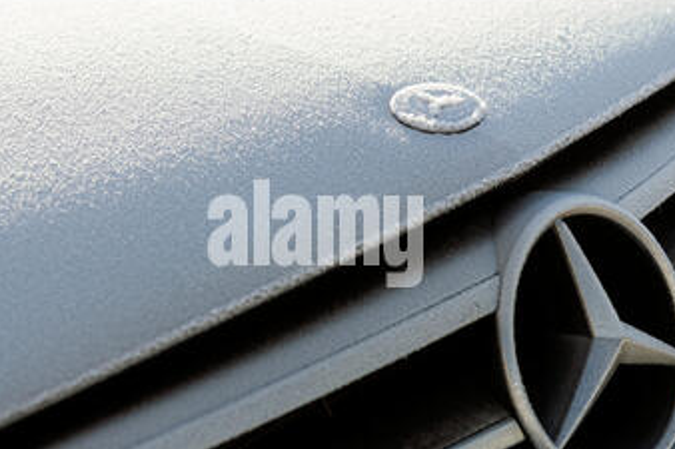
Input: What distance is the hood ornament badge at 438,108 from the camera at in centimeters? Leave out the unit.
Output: 92.0
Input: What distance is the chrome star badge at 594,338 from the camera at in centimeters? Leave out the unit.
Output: 90.4
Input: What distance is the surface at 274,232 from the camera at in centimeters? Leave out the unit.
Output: 84.7
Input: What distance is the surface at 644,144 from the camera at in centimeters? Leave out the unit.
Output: 100.3
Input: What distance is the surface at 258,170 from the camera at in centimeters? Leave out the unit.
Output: 87.3
